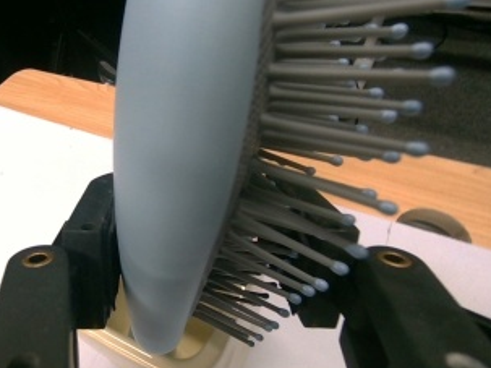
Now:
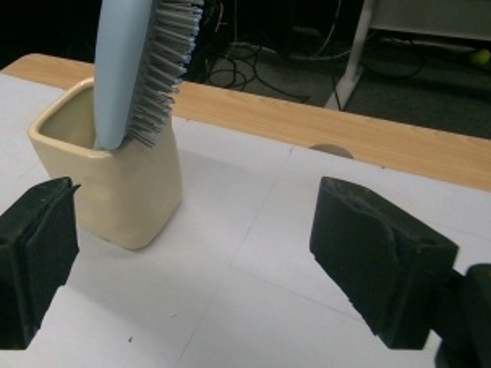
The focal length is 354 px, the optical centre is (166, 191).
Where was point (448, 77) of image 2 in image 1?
[473, 49]
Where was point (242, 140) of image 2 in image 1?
hidden
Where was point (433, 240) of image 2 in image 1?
on the gripper
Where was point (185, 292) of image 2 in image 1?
out of view
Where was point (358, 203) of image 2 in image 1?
on the gripper
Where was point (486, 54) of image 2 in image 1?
out of view
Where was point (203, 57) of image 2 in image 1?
hidden
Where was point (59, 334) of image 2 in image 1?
out of view
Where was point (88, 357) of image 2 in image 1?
out of view
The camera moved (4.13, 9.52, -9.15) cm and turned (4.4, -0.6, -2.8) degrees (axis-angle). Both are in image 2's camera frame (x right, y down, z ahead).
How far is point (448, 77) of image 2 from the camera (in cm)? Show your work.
Same point in image 1: (473, 49)
Lens distortion: small
With the camera's turn undone = (473, 49) rotated by (-4.4, 0.6, 2.8) degrees = (477, 93)
Disparity in x = 477 - 448 = 29 px
Pixels from centre = 477 - 166 = 311 px
Depth = (focal length · move right - pixels from centre · move ahead) / disparity = (354 · 4.13 - 311 · (-9.15)) / 29 = (1462.02 - (-2845.65)) / 29 = 4307.67 / 29 = 148.5 cm
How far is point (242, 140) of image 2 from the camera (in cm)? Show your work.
Same point in image 1: hidden, so can't triangulate
Estimated depth ≈ 36.4 cm
